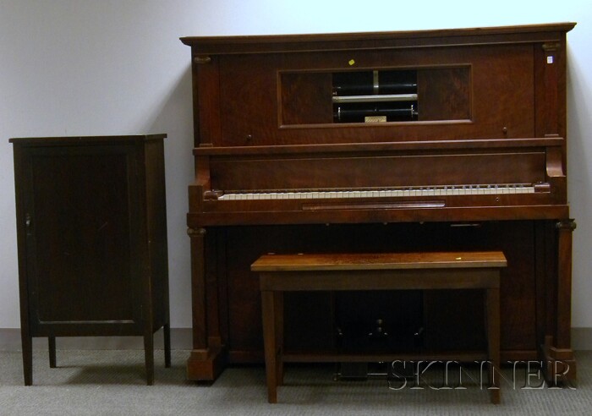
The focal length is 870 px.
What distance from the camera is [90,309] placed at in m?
3.96

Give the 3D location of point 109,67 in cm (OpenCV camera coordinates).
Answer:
(-96, -72, 445)

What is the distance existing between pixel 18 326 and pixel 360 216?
209 cm

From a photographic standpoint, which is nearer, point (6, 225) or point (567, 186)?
point (567, 186)

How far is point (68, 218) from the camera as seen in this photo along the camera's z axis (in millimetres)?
3939

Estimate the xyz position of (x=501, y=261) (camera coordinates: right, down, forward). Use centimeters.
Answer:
(80, 21, 338)

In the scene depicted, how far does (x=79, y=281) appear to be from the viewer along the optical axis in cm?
396

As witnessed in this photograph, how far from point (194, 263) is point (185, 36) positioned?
3.75 ft

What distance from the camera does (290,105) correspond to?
3.96 meters

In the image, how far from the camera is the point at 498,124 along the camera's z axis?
3.85 metres

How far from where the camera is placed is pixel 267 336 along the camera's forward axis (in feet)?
11.6

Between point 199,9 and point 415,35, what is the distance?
116 centimetres

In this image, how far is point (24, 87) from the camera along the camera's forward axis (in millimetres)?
4520

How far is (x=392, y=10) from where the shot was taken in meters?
4.23

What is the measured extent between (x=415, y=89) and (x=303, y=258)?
96 centimetres

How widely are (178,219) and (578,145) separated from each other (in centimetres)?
202

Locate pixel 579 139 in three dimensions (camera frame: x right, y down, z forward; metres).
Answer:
(1.36, -0.33, 4.17)

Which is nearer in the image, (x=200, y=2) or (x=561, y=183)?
(x=561, y=183)

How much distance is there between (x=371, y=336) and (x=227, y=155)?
1.06 meters

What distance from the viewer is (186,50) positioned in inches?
172
